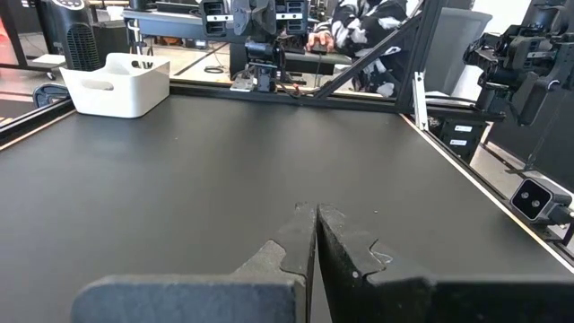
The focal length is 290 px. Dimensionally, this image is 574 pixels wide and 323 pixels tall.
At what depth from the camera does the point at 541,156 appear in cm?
226.1

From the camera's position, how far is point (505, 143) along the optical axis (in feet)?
8.559

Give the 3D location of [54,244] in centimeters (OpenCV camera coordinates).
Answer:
(-22.5, 7.6, 27.4)

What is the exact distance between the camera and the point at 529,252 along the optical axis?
1.071 ft

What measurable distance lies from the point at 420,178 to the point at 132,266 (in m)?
0.404

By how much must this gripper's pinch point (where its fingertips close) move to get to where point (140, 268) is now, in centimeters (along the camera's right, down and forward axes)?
(-14.5, 7.5, 15.1)

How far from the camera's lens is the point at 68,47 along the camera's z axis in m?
1.369

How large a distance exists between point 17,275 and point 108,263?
6.7cm

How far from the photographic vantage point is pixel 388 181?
0.434m

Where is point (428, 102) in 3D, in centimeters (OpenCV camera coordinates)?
(34.5, -15.4, 71.9)

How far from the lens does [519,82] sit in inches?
26.13

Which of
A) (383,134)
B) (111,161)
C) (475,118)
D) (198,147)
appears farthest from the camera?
(475,118)

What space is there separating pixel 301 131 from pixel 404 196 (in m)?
0.246

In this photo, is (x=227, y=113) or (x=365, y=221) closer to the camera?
(x=365, y=221)

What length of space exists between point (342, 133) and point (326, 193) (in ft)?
0.759

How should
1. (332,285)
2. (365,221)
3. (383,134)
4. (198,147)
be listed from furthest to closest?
1. (383,134)
2. (198,147)
3. (365,221)
4. (332,285)

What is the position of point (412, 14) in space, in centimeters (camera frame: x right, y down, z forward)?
(28.0, -34.2, 65.7)

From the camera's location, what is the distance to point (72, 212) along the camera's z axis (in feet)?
1.028

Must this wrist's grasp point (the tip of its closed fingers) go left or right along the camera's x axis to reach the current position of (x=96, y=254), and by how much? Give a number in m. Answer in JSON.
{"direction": "left", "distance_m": 0.191}

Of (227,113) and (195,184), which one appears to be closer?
(195,184)

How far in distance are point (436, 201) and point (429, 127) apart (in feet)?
1.177

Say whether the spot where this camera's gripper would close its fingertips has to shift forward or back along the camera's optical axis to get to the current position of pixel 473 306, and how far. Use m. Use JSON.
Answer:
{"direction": "back", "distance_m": 0.075}

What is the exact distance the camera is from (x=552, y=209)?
0.343 m

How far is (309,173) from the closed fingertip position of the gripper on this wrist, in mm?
326

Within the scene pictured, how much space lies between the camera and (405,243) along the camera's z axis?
0.321m

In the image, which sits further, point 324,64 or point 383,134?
point 324,64

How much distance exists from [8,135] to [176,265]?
0.384 m
